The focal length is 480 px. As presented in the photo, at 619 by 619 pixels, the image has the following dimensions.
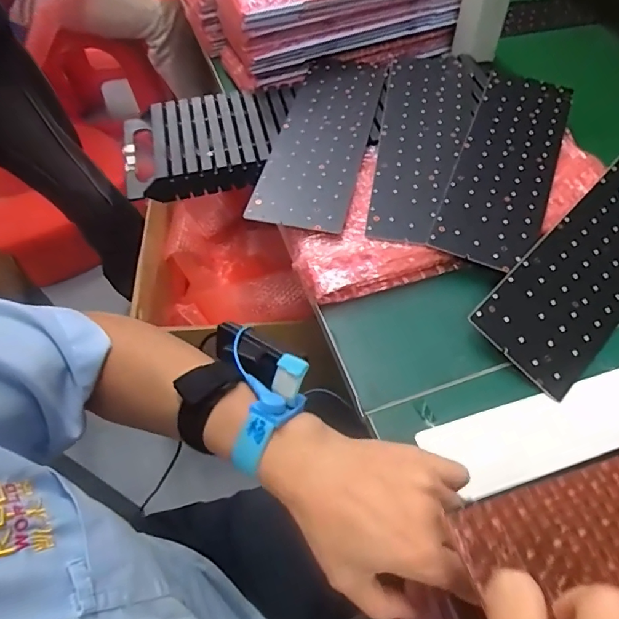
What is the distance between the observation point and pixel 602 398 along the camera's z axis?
14.50 inches

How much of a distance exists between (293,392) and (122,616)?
14.7 centimetres

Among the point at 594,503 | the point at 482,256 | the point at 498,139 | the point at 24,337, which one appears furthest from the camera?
the point at 498,139

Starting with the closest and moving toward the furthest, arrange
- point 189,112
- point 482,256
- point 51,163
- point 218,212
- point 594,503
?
point 594,503 → point 482,256 → point 189,112 → point 51,163 → point 218,212

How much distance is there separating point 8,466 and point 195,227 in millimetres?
984

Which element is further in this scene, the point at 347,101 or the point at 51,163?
the point at 51,163

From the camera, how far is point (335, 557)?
0.904 feet

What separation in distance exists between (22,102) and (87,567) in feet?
2.753

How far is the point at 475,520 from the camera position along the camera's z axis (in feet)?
0.800

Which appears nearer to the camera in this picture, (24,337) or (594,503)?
(594,503)

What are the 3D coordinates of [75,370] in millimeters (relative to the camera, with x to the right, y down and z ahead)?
(-151, 39, 307)

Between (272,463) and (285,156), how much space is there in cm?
32.5

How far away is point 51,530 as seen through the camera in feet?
0.768

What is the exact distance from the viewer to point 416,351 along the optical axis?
15.77 inches

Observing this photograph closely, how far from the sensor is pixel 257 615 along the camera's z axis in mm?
477

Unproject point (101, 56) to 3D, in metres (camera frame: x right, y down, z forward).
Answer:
(-0.826, -1.004, 1.890)

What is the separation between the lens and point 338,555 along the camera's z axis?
27.4 cm

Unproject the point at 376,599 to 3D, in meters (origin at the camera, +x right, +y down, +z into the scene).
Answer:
(0.039, 0.169, 0.279)

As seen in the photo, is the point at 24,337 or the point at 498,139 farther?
the point at 498,139

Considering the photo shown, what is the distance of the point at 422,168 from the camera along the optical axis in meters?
0.480

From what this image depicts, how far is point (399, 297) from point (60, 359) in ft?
0.900

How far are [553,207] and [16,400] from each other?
1.514 ft

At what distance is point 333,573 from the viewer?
0.918 feet
